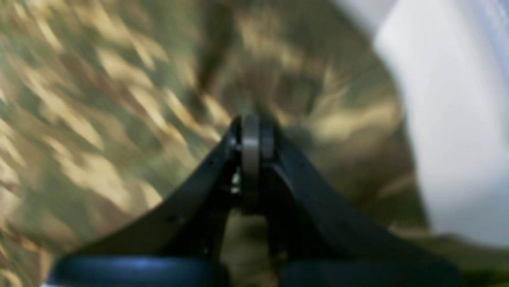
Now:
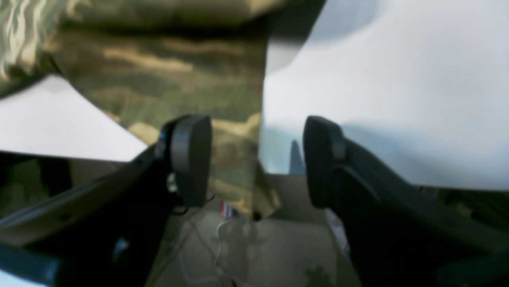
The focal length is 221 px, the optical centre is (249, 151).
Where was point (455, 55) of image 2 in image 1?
out of view
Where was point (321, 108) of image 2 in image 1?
out of view
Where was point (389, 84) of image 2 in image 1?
out of view
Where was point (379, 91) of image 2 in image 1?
out of view
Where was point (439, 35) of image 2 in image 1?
out of view
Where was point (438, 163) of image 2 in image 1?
out of view
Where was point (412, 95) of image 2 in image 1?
out of view
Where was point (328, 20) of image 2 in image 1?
out of view
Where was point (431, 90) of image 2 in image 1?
out of view
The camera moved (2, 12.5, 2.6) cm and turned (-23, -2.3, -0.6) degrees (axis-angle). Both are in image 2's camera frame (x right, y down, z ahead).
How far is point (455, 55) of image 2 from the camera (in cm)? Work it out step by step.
In image 1: out of view, so can't triangulate
Depth: about 11.4 cm
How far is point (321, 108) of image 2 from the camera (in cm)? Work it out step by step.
In image 1: out of view, so can't triangulate
Depth: about 14.1 cm
